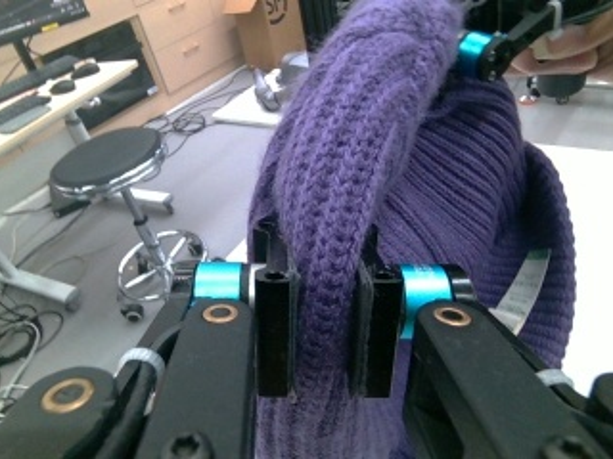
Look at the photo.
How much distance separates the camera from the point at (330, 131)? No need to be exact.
0.1 m
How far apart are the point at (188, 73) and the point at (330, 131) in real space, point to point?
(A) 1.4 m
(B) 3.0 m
B
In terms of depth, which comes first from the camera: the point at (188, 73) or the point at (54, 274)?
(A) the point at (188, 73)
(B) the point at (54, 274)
B
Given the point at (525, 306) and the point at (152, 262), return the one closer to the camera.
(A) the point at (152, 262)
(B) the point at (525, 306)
B
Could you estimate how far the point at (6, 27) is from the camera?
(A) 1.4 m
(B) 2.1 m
A
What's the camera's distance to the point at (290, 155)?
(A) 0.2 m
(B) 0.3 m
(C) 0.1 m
C
